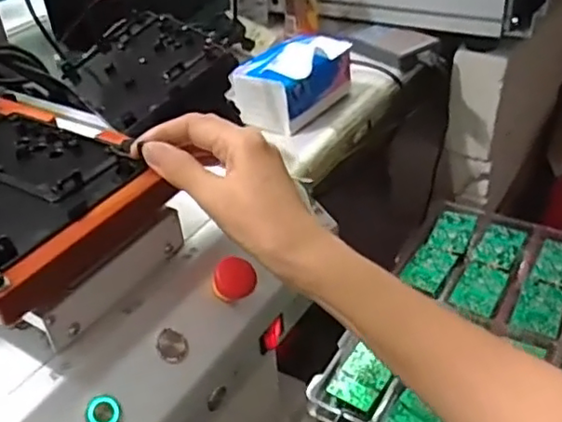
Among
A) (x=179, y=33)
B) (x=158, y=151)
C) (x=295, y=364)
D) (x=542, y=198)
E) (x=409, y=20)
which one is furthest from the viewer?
(x=542, y=198)

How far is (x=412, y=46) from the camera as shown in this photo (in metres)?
1.013

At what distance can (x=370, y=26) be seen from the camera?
105.1cm

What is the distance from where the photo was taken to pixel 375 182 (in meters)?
1.232

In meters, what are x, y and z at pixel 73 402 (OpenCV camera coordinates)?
(-0.118, 0.109, 0.344)

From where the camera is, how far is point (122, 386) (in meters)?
0.362

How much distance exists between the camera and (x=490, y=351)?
0.324 metres

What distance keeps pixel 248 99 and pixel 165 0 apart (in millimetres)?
359

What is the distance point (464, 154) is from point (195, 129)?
82.0 centimetres

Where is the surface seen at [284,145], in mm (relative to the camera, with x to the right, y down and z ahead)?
(4, -85, 806)

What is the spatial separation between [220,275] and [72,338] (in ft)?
0.332

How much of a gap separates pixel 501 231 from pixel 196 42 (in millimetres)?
619

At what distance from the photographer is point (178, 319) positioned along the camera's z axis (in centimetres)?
40.3

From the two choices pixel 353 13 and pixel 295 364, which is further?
pixel 353 13

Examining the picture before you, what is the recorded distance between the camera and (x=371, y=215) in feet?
4.112

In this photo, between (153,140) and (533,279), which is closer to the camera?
(153,140)

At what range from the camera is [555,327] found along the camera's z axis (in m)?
0.852

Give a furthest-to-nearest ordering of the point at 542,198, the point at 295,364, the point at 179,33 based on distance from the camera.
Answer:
the point at 542,198
the point at 295,364
the point at 179,33

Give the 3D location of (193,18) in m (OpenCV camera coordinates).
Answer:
(-0.154, -0.337, 1.081)

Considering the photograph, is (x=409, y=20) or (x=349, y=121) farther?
(x=409, y=20)

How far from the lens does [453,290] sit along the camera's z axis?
91.1cm

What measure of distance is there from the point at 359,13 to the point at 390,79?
0.171 m

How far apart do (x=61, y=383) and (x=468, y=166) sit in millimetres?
926
